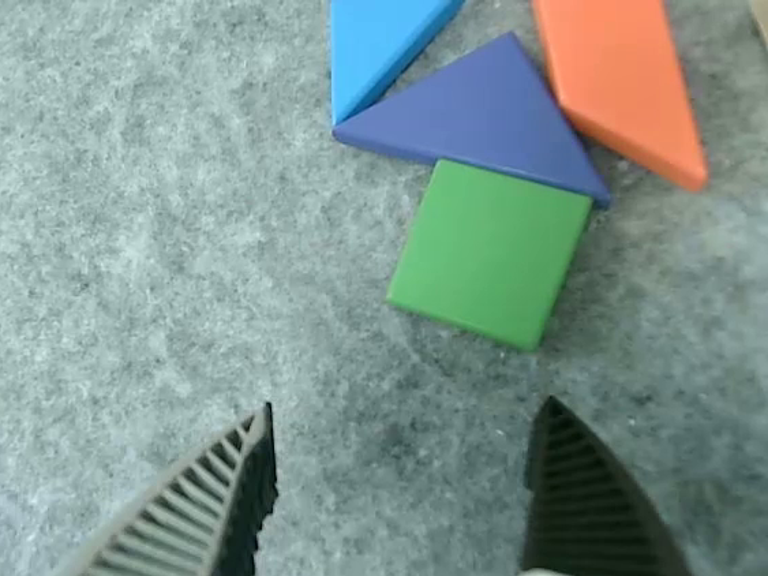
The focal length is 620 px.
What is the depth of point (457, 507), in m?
0.128
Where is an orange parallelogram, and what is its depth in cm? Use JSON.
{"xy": [618, 82], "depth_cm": 11.9}
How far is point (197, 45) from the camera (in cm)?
16.6
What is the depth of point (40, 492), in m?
0.153
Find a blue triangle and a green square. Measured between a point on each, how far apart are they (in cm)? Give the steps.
Blue triangle: pixel (484, 112), depth ≈ 12.6 cm
Green square: pixel (490, 246), depth ≈ 12.3 cm
Offset across the image ≈ 2.7 cm
Depth offset = 12.6 - 12.3 = 0.3 cm
Straight-line distance = sqrt(offset across the image^2 + depth offset^2) = sqrt(2.7^2 + 0.3^2) = 2.7 cm
